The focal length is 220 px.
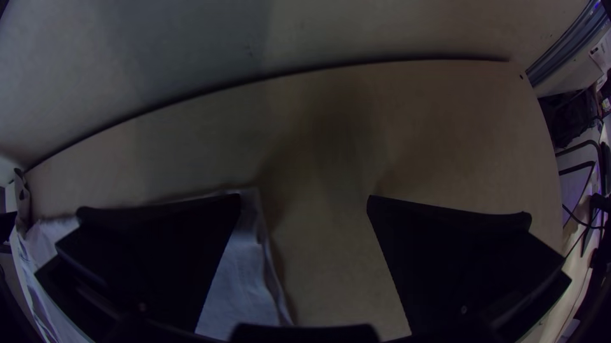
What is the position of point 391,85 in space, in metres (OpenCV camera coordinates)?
(0.059, -0.040, 0.136)

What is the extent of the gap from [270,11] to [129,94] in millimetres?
127

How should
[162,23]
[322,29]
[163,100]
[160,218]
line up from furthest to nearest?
[163,100] → [322,29] → [162,23] → [160,218]

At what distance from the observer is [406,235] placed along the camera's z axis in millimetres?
72

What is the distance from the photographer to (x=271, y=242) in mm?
110

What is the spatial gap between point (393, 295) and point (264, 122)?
5.20 inches

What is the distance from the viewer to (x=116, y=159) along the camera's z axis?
0.123 m

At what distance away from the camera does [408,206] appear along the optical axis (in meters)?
0.076

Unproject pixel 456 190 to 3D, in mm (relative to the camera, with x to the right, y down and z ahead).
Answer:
(100, 30, 116)

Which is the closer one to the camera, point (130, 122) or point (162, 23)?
point (162, 23)

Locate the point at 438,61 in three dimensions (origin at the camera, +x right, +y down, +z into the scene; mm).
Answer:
(108, -67, 143)

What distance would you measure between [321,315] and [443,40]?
217 mm

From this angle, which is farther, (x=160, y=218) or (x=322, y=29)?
(x=322, y=29)

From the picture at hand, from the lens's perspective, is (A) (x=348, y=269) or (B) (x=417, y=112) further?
(B) (x=417, y=112)

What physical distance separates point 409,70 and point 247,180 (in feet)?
0.435

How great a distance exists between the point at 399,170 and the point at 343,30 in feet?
0.309

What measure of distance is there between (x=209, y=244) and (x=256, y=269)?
0.044 metres

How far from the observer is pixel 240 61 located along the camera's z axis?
13.5 cm

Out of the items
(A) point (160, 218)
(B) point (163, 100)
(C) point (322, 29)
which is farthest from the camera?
(B) point (163, 100)

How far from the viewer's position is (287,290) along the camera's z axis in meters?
0.102

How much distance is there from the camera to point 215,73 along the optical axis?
0.456 feet

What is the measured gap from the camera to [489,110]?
0.132 metres

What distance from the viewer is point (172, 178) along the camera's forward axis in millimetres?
120
